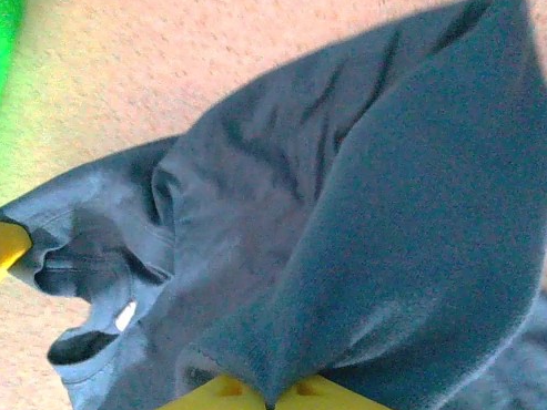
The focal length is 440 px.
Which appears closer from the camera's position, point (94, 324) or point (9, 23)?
point (94, 324)

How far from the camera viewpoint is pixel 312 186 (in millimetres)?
285

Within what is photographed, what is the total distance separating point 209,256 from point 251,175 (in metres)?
0.06

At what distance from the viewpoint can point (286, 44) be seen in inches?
13.30

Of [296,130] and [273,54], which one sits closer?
[296,130]

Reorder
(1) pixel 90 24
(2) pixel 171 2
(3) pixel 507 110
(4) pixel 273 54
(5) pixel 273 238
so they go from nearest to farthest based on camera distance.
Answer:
1. (3) pixel 507 110
2. (5) pixel 273 238
3. (4) pixel 273 54
4. (2) pixel 171 2
5. (1) pixel 90 24

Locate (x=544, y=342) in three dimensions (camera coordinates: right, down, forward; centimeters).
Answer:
(14.8, 7.6, 23.4)

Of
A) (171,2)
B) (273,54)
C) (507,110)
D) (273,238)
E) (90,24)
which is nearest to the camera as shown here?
(507,110)

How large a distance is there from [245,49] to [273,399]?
320 mm

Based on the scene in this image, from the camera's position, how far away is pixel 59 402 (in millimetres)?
370

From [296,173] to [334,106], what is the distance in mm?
51

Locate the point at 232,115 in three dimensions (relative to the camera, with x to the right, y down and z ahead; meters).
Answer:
(-0.030, -0.064, 0.317)

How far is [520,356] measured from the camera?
236 millimetres

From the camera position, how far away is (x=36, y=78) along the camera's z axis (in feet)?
1.48

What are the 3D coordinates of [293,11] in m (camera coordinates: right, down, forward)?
(0.015, -0.148, 0.340)

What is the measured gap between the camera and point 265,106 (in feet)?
1.03

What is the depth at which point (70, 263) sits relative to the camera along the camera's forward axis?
277mm

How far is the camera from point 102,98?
0.41m

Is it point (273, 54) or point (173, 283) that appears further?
point (273, 54)

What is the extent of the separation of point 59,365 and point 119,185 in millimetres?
130

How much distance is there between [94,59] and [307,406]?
0.43 m

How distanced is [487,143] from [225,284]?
6.97 inches

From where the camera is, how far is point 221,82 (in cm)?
35.6
